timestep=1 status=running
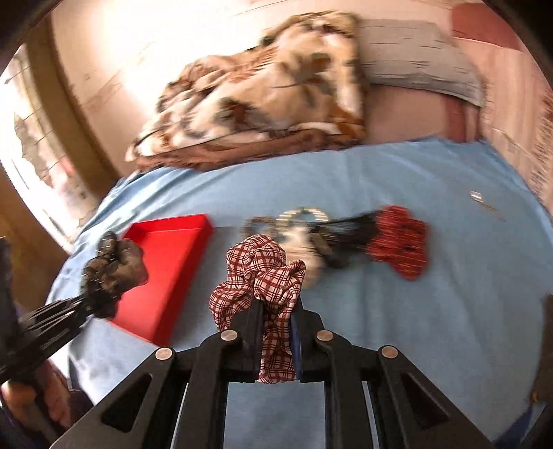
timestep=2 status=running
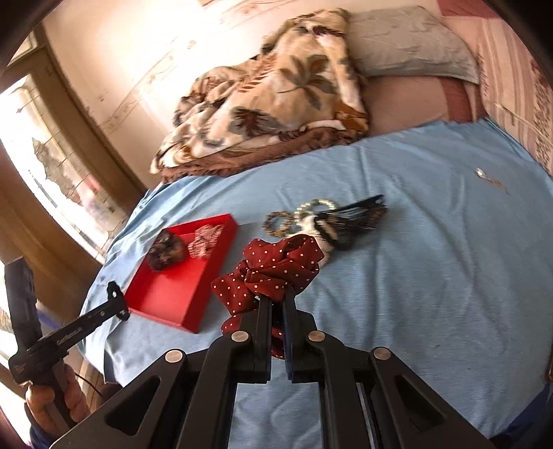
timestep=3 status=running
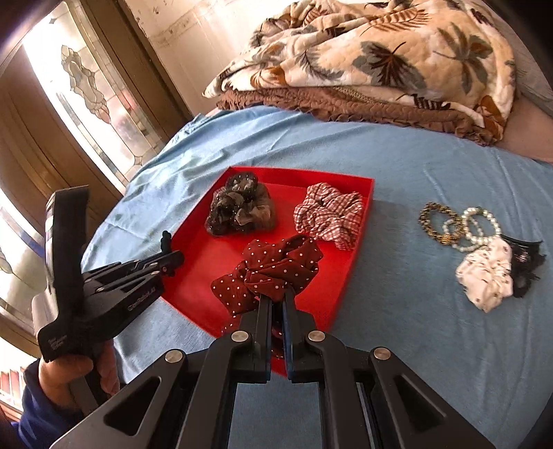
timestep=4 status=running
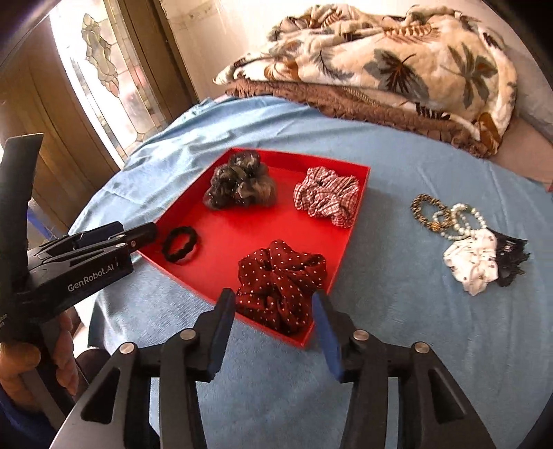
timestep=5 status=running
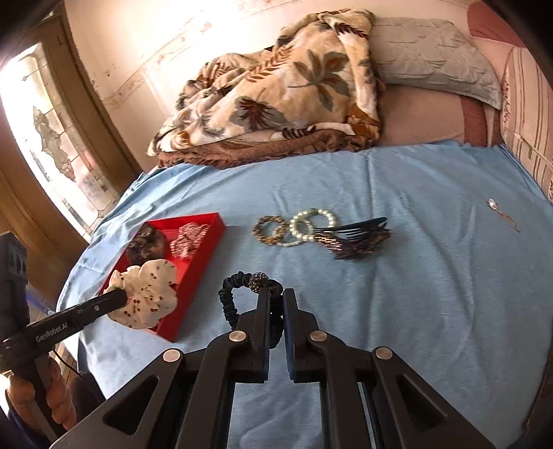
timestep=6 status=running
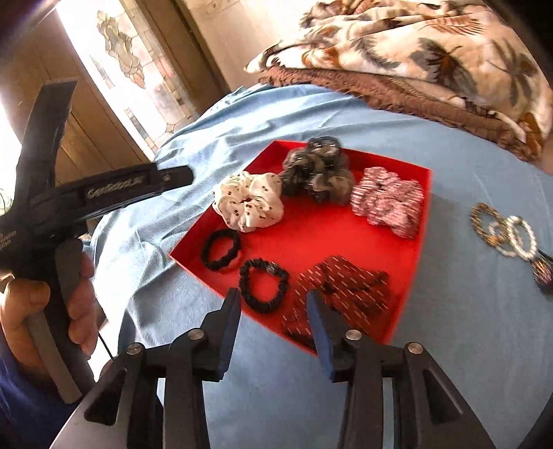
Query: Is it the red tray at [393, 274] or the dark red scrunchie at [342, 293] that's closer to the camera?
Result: the dark red scrunchie
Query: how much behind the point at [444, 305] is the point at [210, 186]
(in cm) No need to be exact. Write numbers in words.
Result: twenty centimetres
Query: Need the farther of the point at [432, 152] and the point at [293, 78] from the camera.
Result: the point at [293, 78]
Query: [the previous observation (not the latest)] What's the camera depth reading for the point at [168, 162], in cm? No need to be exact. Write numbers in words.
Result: seventy-four centimetres
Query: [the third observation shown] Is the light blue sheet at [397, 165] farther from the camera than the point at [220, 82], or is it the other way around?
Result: the point at [220, 82]
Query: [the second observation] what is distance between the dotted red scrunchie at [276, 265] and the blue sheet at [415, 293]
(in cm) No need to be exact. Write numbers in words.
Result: eighteen centimetres
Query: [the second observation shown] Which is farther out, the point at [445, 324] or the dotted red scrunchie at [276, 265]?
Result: the point at [445, 324]
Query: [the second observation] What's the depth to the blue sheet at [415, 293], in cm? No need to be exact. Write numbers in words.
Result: twenty centimetres
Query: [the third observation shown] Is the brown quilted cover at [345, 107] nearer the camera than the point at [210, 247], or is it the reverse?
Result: the point at [210, 247]
